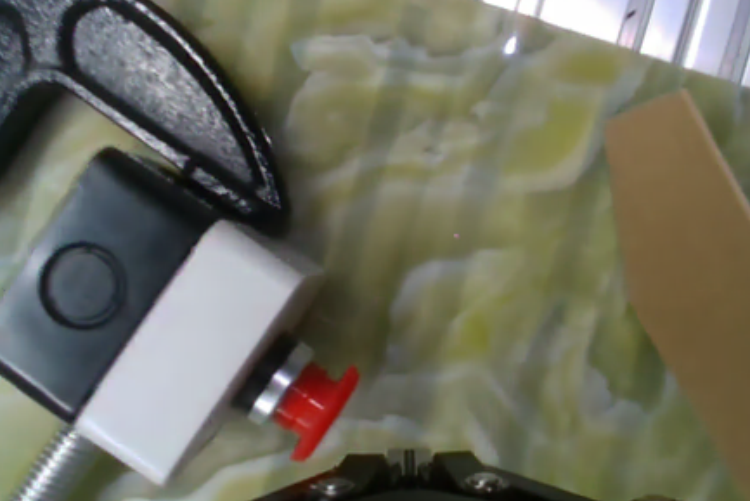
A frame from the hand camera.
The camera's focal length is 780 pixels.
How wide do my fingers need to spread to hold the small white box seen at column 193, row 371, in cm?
It measures about 3.3 cm.

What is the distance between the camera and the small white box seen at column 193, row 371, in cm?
That's 22.1 cm.

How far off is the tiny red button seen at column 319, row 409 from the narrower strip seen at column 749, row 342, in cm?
Around 13.1 cm, point to point.

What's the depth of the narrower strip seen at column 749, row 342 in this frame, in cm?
Maybe 23.0 cm.

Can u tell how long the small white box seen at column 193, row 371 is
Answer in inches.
Around 2.9 in, longest side.

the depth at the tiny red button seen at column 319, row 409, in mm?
Depth: 245 mm.

